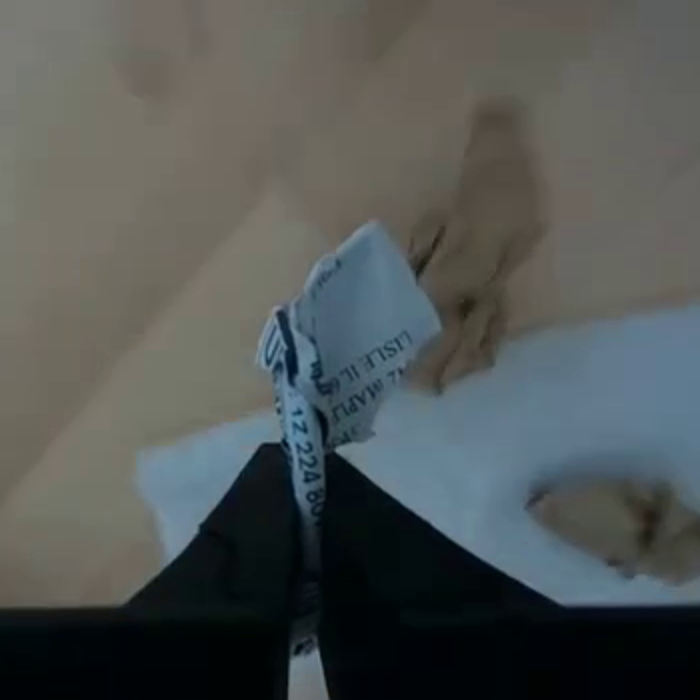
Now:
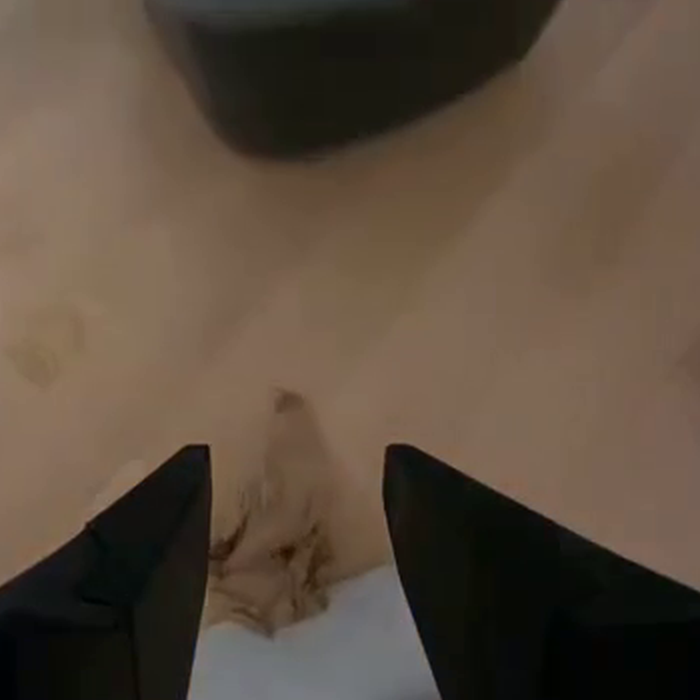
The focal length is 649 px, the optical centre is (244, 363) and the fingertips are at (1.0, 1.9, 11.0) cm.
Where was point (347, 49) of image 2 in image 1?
out of view
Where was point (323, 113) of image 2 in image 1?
out of view
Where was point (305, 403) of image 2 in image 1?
[513, 124]
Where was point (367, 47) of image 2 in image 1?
out of view
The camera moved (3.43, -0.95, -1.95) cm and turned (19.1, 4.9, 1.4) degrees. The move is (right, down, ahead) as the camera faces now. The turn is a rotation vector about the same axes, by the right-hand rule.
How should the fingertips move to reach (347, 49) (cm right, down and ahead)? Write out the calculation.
Same point in image 1: out of view, so can't triangulate
Depth by eye ≈ 18.6 cm
Right of the camera = (x - centre x) × depth / focal length = (347 - 244) × 18.6 / 649 = 3.0 cm
Down from the camera = (y - centre y) × depth / focal length = (49 - 363) × 18.6 / 649 = -9.0 cm
From the fingertips = (right, down, depth) - fingertips = (3.0, -9.0, 18.6) - (1.0, 1.9, 11.0) = (2.0, -10.9, 7.6) cm
Between the fingers? no
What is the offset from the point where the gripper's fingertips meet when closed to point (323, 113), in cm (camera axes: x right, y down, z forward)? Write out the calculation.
Same point in image 1: out of view, so can't triangulate
Depth by eye ≈ 22.7 cm
Right of the camera = (x - centre x) × depth / focal length = (323 - 244) × 22.7 / 649 = 2.8 cm
Down from the camera = (y - centre y) × depth / focal length = (113 - 363) × 22.7 / 649 = -8.7 cm
From the fingertips = (right, down, depth) - fingertips = (2.8, -8.7, 22.7) - (1.0, 1.9, 11.0) = (1.8, -10.6, 11.7) cm
Between the fingers? no
